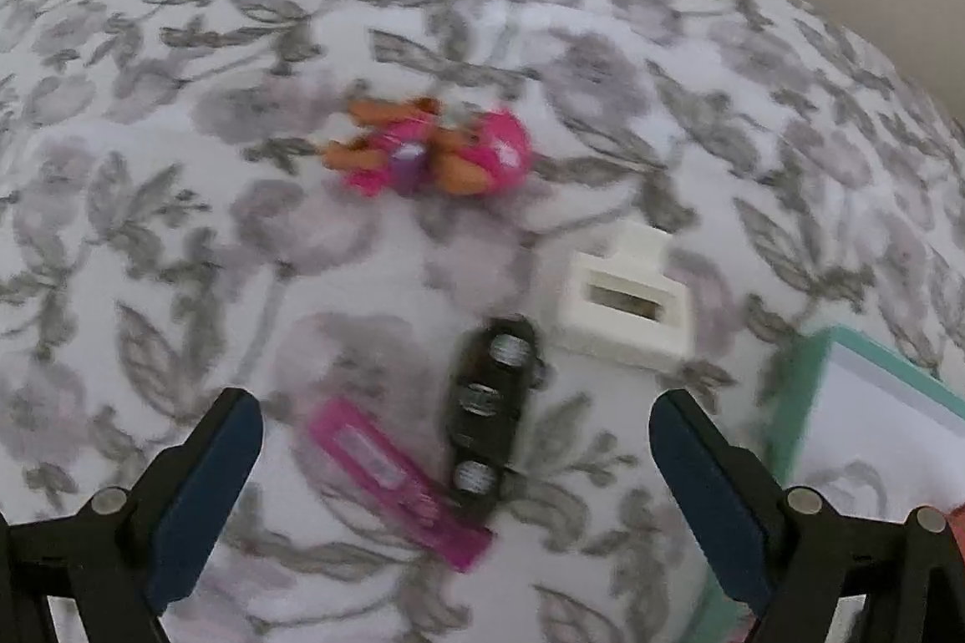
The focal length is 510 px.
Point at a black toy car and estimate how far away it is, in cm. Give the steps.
Location: (486, 416)
Edge pixels: (445, 406), (519, 427)
Size in pixels = √((519 − 445)² + (427 − 406)²) = 77 px
Physical size ≈ 2.6 cm
Distance = focal length × physical size / size in pixels = 510 × 2.6 / 77 = 17.2 cm
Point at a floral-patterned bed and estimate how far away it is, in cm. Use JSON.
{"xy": [121, 182], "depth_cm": 22.3}
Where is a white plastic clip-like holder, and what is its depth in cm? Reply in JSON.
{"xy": [627, 303], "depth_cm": 18.4}
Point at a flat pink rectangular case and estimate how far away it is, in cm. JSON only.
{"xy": [397, 483], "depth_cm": 16.9}
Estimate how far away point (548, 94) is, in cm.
24.4
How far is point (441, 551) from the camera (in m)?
0.160
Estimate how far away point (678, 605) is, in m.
0.159
